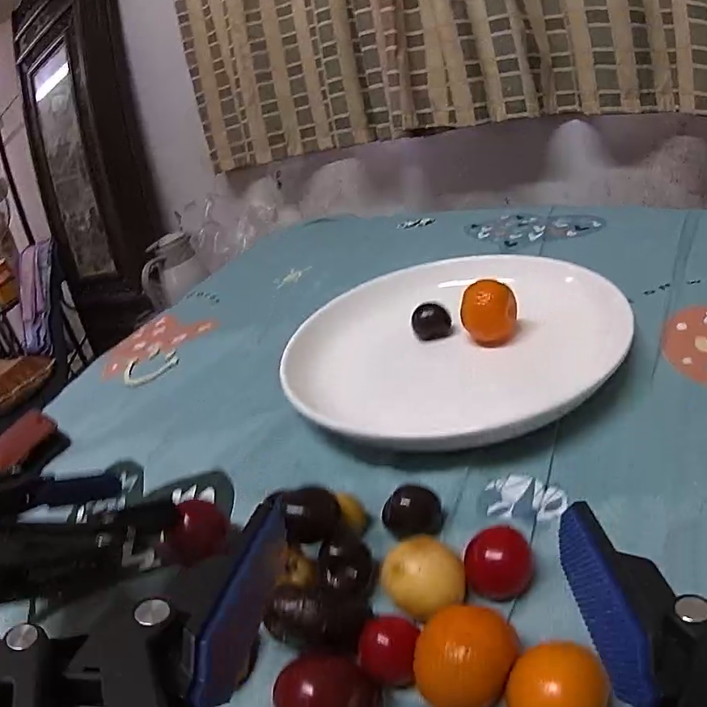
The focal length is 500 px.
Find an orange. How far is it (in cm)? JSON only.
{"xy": [489, 312], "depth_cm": 34.9}
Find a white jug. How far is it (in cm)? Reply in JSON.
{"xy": [166, 269], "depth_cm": 100.6}
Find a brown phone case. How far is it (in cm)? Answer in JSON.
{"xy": [20, 447], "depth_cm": 35.1}
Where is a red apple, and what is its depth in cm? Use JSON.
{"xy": [200, 528], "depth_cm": 24.1}
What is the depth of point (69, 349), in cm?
188.5
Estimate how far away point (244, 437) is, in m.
0.337
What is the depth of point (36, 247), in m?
1.469
